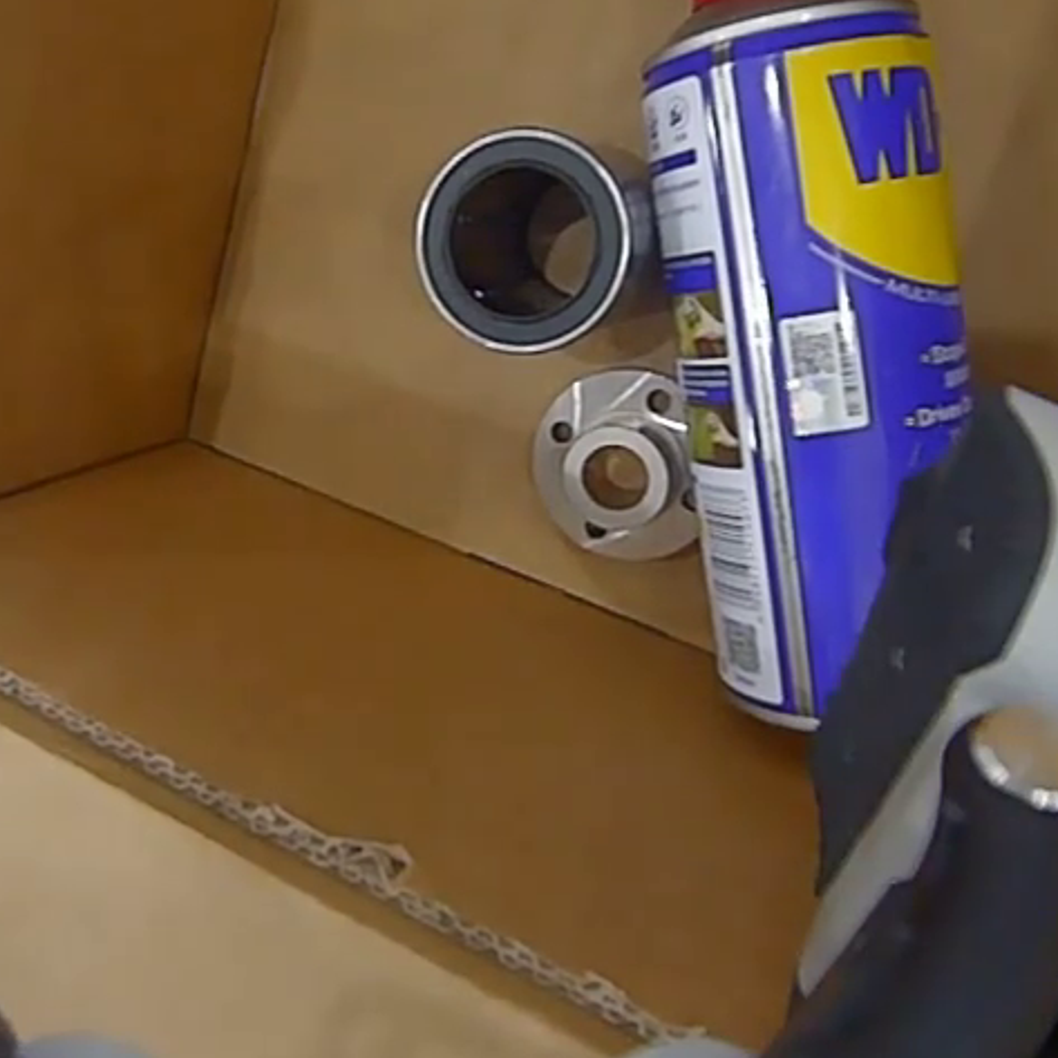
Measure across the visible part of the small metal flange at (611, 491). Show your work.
Real size ~ 5.5 cm
Edges: (598, 371), (620, 562)
Apparent size = sqrt((620 - 598)**2 + (562 - 371)**2) = 192 px
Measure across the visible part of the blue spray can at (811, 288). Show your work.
Real size ~ 6.2 cm
Edges: (671, 306), (957, 270)
Apparent size = sqrt((957 - 671)**2 + (306 - 270)**2) = 288 px
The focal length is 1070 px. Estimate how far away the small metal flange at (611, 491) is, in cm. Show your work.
Distance = focal length * real size / apparent size = 1070 * 5.5 / 192 = 30.7 cm
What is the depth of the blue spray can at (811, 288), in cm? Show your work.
Distance = focal length * real size / apparent size = 1070 * 6.2 / 288 = 23.0 cm
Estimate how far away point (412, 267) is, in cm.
33.1
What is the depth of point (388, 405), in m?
0.343
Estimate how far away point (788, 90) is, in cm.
22.1
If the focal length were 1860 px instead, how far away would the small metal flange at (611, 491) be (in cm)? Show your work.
Distance = focal length * real size / apparent size = 1860 * 5.5 / 192 = 53.3 cm
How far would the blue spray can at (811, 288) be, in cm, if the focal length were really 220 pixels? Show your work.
Distance = focal length * real size / apparent size = 220 * 6.2 / 288 = 4.7 cm
